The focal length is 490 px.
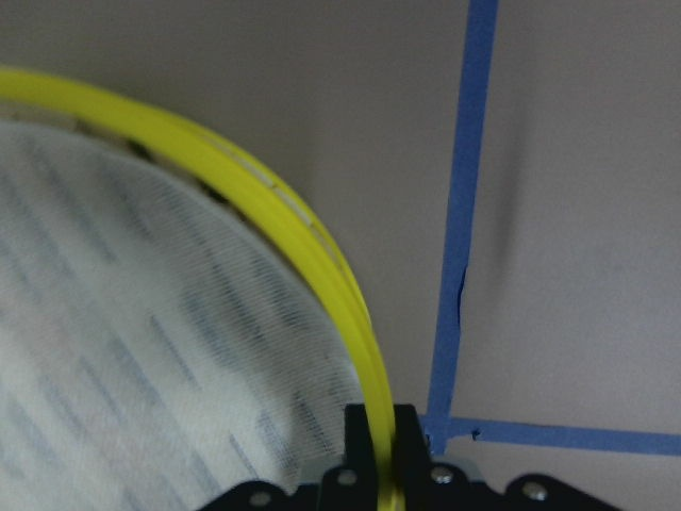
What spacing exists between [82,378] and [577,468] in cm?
19.8

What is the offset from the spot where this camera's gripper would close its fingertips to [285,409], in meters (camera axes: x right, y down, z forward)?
(-0.032, -0.007, 0.008)

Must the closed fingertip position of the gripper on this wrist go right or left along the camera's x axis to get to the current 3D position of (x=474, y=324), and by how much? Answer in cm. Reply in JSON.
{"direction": "right", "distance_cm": 3.9}

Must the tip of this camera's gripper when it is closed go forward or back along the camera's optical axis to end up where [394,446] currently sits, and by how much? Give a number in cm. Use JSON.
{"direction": "back", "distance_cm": 2.2}

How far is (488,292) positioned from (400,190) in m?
0.053

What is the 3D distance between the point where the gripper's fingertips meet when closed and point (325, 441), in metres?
0.021

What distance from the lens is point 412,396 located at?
0.200 meters

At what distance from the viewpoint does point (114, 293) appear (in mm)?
161

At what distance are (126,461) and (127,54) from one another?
0.144 metres

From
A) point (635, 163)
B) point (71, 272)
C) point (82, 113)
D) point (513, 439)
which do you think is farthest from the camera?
point (513, 439)

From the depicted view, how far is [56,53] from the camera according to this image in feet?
0.562

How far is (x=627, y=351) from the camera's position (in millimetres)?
195

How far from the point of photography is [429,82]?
0.175 meters

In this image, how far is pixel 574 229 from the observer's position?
0.185 meters

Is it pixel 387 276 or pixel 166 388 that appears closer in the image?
pixel 166 388

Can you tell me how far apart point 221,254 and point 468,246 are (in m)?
0.091

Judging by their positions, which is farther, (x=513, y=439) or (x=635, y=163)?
(x=513, y=439)

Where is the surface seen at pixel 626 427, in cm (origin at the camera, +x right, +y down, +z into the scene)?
(11.5, 7.2, 20.2)

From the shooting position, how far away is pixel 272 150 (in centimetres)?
18.0

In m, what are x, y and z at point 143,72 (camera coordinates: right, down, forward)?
(-0.072, -0.063, 0.172)

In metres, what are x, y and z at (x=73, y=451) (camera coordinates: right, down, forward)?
(-0.099, 0.072, 0.177)

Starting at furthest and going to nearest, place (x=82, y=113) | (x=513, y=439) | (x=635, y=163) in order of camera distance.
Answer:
(x=513, y=439) > (x=635, y=163) > (x=82, y=113)

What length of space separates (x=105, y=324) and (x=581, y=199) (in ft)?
0.574

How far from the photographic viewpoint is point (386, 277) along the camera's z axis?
0.190 metres

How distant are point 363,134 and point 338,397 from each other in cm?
9.3

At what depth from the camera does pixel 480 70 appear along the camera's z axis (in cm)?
17.4

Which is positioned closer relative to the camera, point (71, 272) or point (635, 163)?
point (71, 272)
